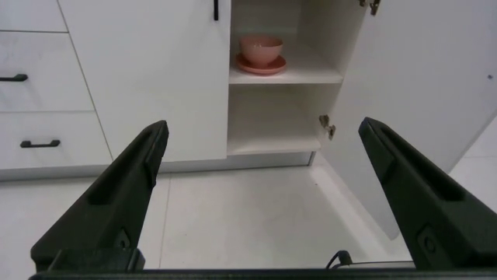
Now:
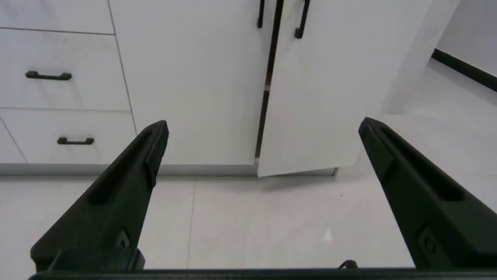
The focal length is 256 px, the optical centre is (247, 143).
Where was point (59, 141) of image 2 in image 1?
[22, 145]
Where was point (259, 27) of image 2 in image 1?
[216, 20]
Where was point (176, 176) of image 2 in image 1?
hidden
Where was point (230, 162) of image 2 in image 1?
[202, 158]
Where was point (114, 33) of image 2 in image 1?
[67, 31]
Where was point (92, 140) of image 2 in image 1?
[57, 142]
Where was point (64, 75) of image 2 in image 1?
[19, 76]
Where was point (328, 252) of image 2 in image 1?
[301, 240]
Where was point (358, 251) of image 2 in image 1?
[331, 238]
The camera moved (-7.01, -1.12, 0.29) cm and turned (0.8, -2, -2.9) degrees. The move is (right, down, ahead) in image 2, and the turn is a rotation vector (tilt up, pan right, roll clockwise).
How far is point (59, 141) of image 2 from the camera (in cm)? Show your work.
Same point in image 1: (22, 145)
Lens distortion: small
With the camera's turn undone = (22, 145) rotated by (-0.8, 2, 2.9) degrees = (37, 138)
Shift in x = 37 - 59 = -22 px
Pixels from centre = 37 - 247 = -210 px
Depth = (focal length · move right - pixels from centre · move ahead) / shift = (256 · (-7.01) - (-210) · 0.29) / (-22) = (-1794.56 - (-60.9)) / (-22) = -1733.66 / (-22) = 78.8 cm
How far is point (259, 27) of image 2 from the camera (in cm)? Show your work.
Same point in image 1: (216, 20)
Lens distortion: small
With the camera's turn undone = (216, 20) rotated by (-0.8, 2, 2.9) degrees = (231, 24)
Shift in x = 231 - 259 = -28 px
Pixels from centre = 231 - 247 = -16 px
Depth = (focal length · move right - pixels from centre · move ahead) / shift = (256 · (-7.01) - (-16) · 0.29) / (-28) = (-1794.56 - (-4.64)) / (-28) = -1789.92 / (-28) = 63.9 cm
